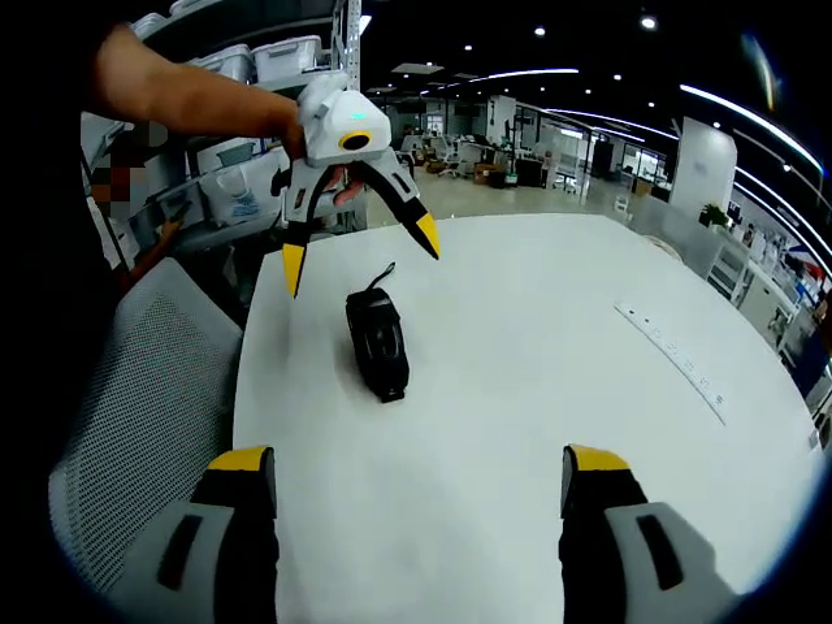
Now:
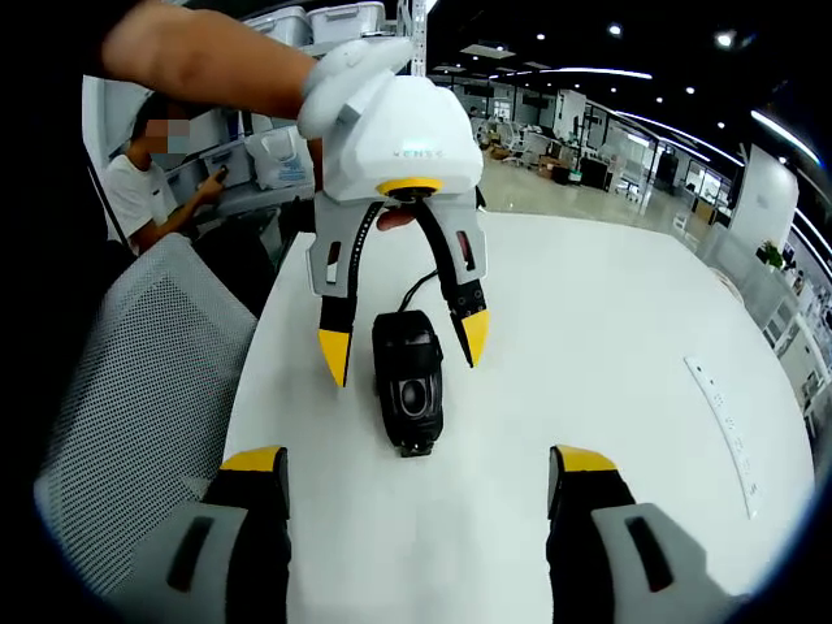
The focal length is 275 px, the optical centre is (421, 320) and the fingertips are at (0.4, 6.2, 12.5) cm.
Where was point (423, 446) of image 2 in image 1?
[398, 389]
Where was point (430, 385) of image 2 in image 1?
[394, 334]
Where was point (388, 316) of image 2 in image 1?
[356, 294]
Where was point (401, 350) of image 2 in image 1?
[367, 310]
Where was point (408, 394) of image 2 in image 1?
[379, 334]
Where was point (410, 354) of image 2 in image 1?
[374, 311]
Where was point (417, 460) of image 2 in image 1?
[395, 403]
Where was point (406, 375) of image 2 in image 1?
[374, 326]
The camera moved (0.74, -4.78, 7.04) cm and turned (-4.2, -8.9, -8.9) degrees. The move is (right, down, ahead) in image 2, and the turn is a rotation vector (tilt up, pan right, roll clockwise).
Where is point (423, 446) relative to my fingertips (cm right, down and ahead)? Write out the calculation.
In image 1: (398, 389)
Lens distortion: too large to triangulate
Estimated depth ≈ 19.1 cm
Right of the camera ≈ 0.2 cm
Down from the camera ≈ 9.5 cm
From the fingertips = (right, down, depth) - fingertips = (0.2, 9.5, 19.1) - (0.4, 6.2, 12.5) = (-0.2, 3.3, 6.6) cm
Would closing now pinch that exact spot? no
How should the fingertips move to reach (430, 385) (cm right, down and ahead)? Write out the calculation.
In image 1: (394, 334)
Lens distortion: small
Without the rotation = (394, 334) rotated by (4.2, 8.9, 8.9) degrees = (436, 313)
Disparity in y = 313 - 385 = -72 px
Pixels from centre = 313 - 320 = -7 px
Depth = (focal length * move down - pixels from centre * move ahead) / disparity = (275 * (-4.78) - (-7) * 7.04) / (-72) = (-1314.5 - (-49.28)) / (-72) = -1265.22 / (-72) = 17.6 cm
Right of the camera = (x - centre x) * depth / focal length = (430 - 421) * 17.6 / 275 = 0.6 cm
Down from the camera = (y - centre y) * depth / focal length = (385 - 320) * 17.6 / 275 = 4.2 cm
From the fingertips = (right, down, depth) - fingertips = (0.6, 4.2, 17.6) - (0.4, 6.2, 12.5) = (0.2, -2.0, 5.1) cm
Would closing now pinch that exact spot? no
